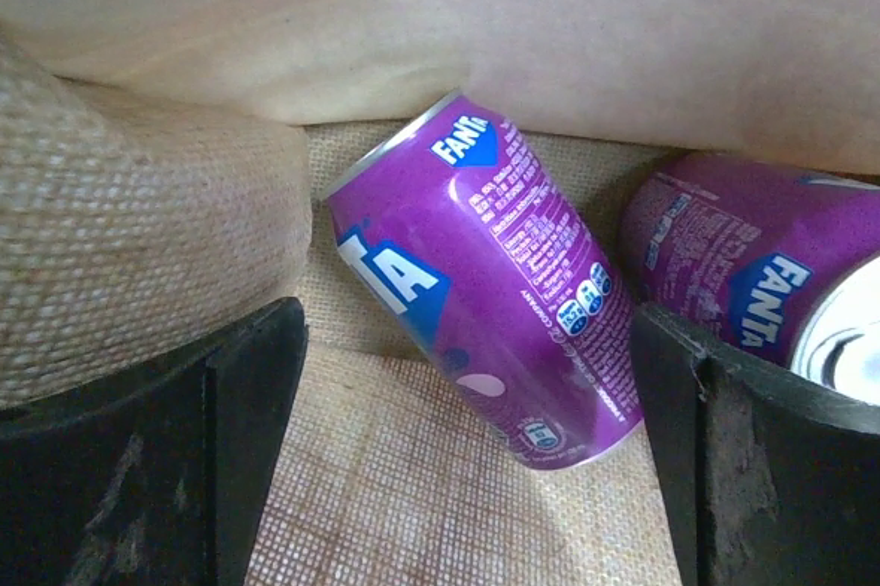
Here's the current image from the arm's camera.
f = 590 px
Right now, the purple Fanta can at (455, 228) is 2 centimetres from the gripper tips.
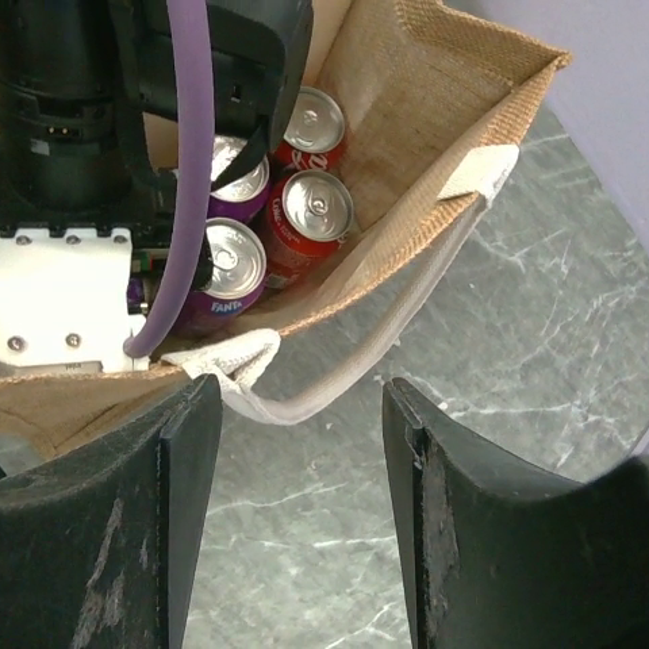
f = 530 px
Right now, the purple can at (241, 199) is 23 centimetres from the gripper tips.
